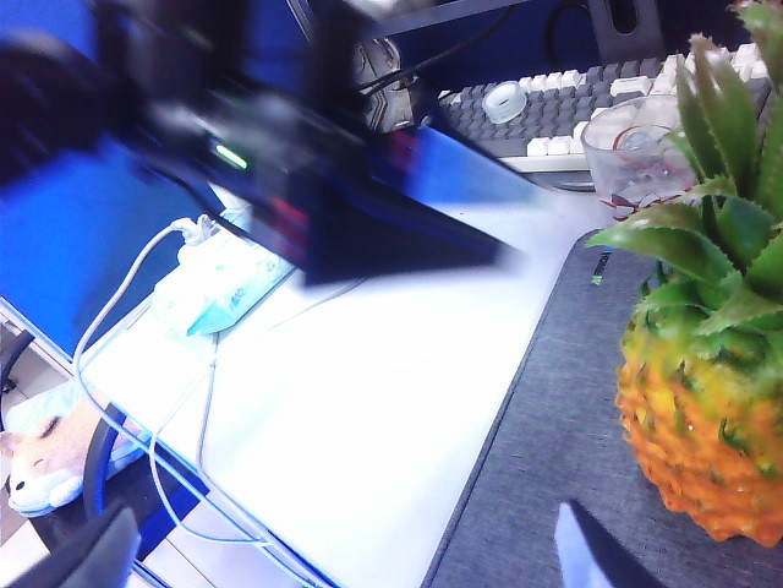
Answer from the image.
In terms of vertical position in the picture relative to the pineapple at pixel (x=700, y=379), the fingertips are further down.
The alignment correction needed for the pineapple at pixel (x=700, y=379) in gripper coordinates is 12 cm to the right and 5 cm down.
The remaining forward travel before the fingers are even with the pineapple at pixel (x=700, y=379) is 10 cm.
